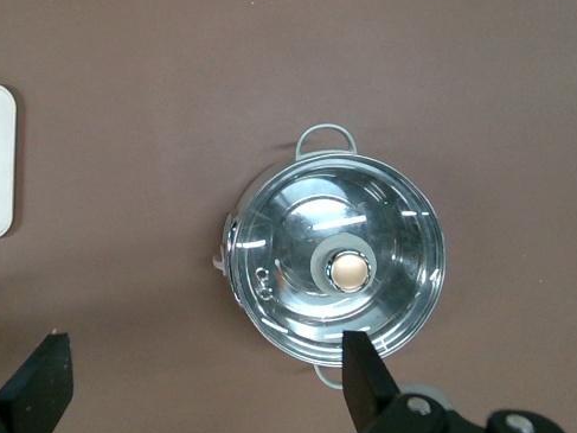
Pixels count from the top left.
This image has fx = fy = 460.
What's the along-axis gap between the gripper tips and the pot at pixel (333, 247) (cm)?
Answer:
Still 31.4 cm.
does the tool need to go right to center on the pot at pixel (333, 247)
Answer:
yes
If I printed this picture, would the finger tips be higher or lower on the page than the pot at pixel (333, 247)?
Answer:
The finger tips are lower in the picture.
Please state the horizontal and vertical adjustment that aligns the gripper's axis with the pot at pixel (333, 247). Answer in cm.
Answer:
It's 11.5 cm right and 5.6 cm down in the gripper's frame.
